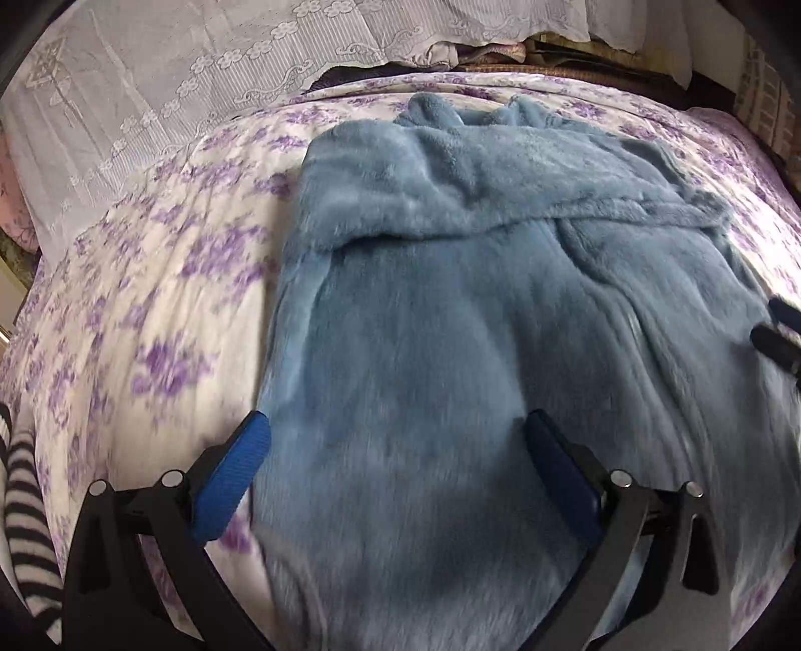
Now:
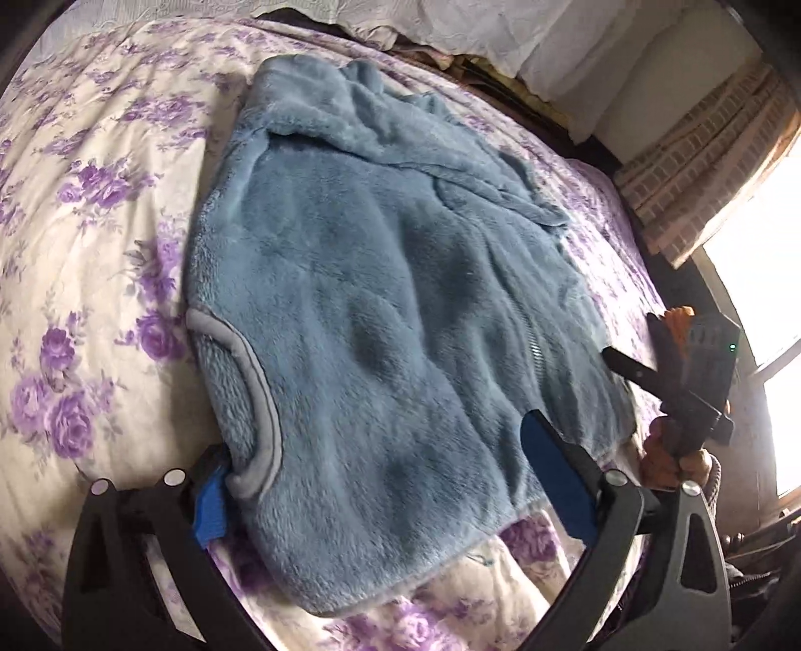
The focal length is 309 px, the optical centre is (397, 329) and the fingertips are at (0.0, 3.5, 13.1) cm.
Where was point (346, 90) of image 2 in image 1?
[407, 145]
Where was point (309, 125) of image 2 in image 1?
[361, 228]
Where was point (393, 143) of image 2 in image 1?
[482, 200]
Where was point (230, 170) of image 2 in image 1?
[282, 328]
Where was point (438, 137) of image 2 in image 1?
[540, 160]
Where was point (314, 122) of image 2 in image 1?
[364, 222]
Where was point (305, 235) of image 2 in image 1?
[379, 397]
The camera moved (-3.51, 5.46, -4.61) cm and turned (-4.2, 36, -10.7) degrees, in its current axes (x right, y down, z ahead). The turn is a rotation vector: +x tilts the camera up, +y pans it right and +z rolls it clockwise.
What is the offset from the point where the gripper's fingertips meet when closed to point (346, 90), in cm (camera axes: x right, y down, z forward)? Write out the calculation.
Same point in image 1: (407, 145)
Lens distortion: too large to triangulate
Depth by eye ~ 20.6 cm
Right of the camera ~ -4.4 cm
Down from the camera ~ -20.7 cm
Offset = (right, down, depth) - fingertips = (-4.4, -20.7, 20.6) - (0.0, 3.5, 13.1) = (-4.4, -24.2, 7.5) cm
Between the fingers? no
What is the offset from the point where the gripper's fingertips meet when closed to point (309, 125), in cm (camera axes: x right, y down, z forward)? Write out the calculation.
Same point in image 1: (361, 228)
Lens distortion: too large to triangulate
Depth by eye ~ 15.8 cm
Right of the camera ~ -5.5 cm
Down from the camera ~ -12.8 cm
Offset = (right, down, depth) - fingertips = (-5.5, -12.8, 15.8) - (0.0, 3.5, 13.1) = (-5.5, -16.3, 2.7) cm
Between the fingers? no
